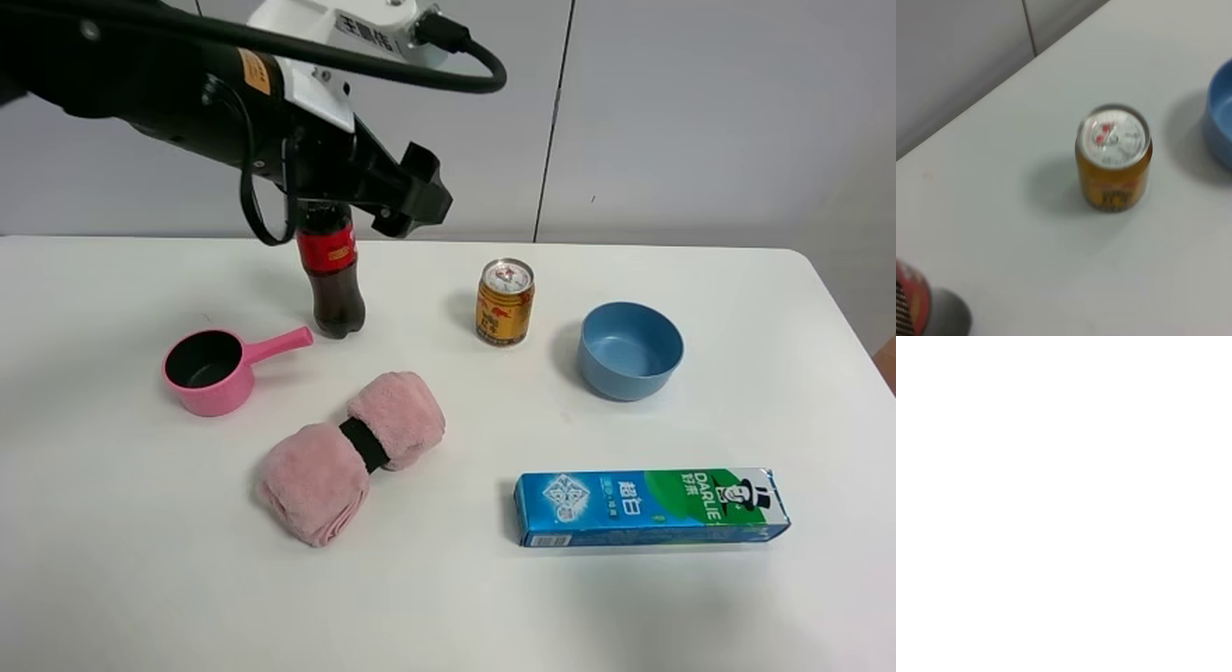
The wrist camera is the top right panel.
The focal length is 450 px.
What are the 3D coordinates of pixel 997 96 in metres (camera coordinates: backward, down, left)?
(-0.501, -0.078, 0.073)

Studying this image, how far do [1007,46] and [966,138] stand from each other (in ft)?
0.423

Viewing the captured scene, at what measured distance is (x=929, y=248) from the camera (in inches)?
16.94

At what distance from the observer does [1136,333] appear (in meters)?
0.378

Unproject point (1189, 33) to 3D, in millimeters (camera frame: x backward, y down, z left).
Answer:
(-514, -153, -142)

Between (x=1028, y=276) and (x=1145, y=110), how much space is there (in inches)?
8.14

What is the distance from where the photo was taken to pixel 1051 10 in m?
0.555

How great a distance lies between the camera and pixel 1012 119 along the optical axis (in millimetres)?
486

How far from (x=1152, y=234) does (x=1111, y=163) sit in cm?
10.0

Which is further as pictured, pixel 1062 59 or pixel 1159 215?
pixel 1062 59

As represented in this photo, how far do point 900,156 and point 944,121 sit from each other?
62 mm

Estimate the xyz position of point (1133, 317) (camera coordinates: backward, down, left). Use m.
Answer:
(-0.384, 0.127, -0.058)

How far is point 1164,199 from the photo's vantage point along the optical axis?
0.429 metres

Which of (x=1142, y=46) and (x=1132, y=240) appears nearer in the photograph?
(x=1132, y=240)

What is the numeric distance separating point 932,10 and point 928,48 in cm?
3.9

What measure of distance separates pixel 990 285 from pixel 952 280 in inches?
1.38

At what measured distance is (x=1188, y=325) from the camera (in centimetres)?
37.7

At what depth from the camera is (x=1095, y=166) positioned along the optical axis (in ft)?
1.168

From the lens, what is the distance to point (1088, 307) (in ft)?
1.286

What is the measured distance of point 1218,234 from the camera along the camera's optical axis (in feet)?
1.341

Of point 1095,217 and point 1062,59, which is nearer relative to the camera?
point 1095,217
